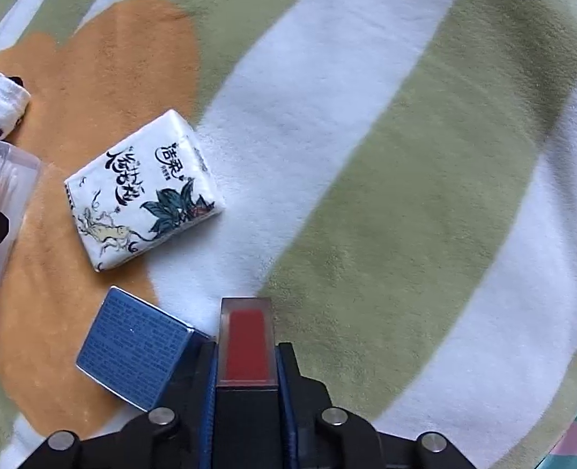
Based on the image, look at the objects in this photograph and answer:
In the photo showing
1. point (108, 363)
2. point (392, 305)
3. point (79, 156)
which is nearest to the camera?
point (108, 363)

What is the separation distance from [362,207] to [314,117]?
0.043m

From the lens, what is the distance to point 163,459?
0.058m

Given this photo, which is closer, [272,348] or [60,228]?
[272,348]

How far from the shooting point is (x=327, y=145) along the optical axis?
5.15 inches

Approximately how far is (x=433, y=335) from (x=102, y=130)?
0.182 m

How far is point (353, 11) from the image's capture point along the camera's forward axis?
13.3 centimetres

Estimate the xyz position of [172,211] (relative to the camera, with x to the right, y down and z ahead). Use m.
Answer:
(-0.045, -0.009, 0.122)

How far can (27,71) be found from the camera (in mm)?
157

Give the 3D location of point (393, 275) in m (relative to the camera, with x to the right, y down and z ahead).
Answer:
(0.041, 0.015, 0.122)

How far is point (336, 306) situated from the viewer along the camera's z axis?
4.86 inches

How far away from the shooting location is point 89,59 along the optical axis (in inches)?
5.95

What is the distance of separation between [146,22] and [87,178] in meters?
0.101

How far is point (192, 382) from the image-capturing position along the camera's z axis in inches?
3.44

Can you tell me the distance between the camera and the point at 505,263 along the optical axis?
116 millimetres

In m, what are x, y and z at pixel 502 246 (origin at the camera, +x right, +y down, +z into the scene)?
(0.090, 0.002, 0.117)

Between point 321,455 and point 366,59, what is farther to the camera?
point 366,59

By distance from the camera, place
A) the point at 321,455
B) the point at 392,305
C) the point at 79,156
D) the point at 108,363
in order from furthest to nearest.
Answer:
the point at 79,156 > the point at 392,305 > the point at 108,363 > the point at 321,455

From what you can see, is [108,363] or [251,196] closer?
[108,363]

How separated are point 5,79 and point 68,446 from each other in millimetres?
213

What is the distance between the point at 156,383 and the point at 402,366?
0.300 feet

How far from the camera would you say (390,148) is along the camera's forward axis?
0.127 metres

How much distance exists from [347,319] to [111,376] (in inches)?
3.53
